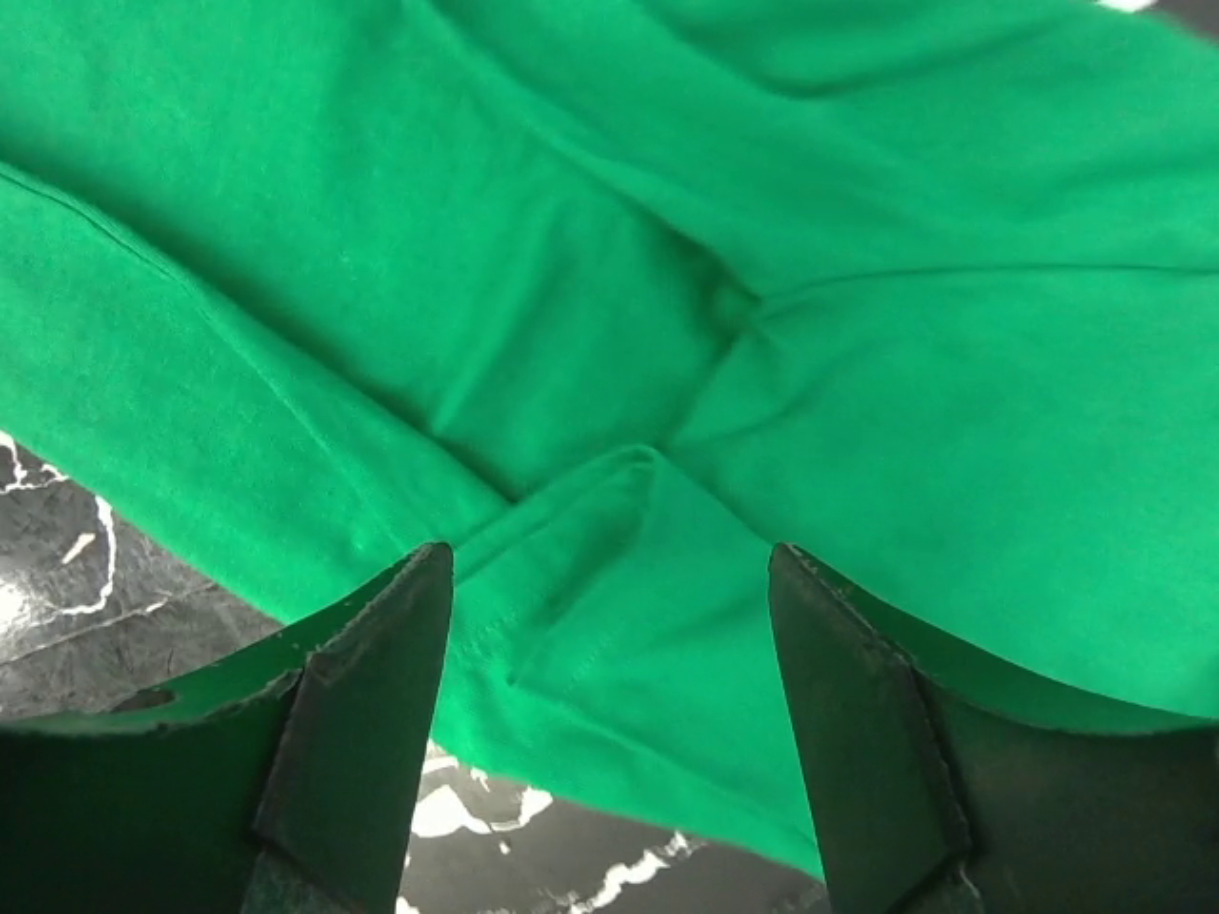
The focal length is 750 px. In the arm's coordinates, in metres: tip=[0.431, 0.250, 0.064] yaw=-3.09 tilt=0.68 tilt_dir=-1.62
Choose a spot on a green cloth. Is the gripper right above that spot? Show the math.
Green cloth: at (623, 296)
Going straight down, the gripper lands at: (597, 507)
Gap right in the picture ≈ 0.008 m
Gap up in the picture ≈ 0.054 m
Picture right, in the arm's axes = (cos(yaw), sin(yaw)) = (cos(-3.09), sin(-3.09)) = (-0.999, -0.052)
Picture up, in the arm's axes = (-sin(yaw), cos(yaw)) = (0.052, -0.999)
Move = gap right × picture right + gap up × picture up = 0.008 × (-0.999, -0.052) + 0.054 × (0.052, -0.999) = (-0.005, -0.054) m
Target = tip + move = (0.431, 0.250) + (-0.005, -0.054) = (0.426, 0.196) m
Distance to move = √((-0.005)² + (-0.054)²) = 0.054 m
Lined up (within 0.02 m)? 0.054 ≥ 0.02, so no
